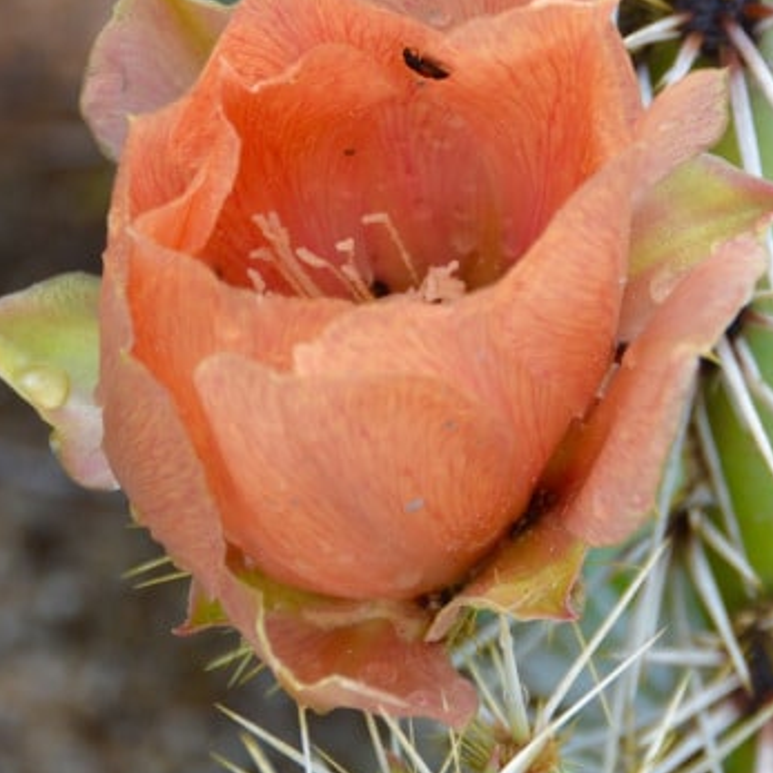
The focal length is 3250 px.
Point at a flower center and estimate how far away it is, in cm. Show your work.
Position in the image: (344, 266)
Edges: (250, 255), (466, 284)
Size in the image = sqrt((466 - 250)^2 + (284 - 255)^2) = 218 px
Physical size: about 1.8 cm
Distance from the camera = focal length * physical size / size in the image = 3250 * 1.8 / 218 = 26.8 cm
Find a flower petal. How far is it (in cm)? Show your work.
Position in the image: (361, 475)
Edges: (210, 439), (517, 511)
Size in the image = sqrt((517 - 210)^2 + (511 - 439)^2) = 315 px
Physical size: about 2.4 cm
Distance from the camera = focal length * physical size / size in the image = 3250 * 2.4 / 315 = 24.8 cm
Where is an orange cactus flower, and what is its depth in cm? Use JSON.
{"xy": [388, 299], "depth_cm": 25.7}
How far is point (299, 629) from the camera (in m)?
0.26
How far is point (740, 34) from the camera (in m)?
0.30
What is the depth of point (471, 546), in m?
0.26
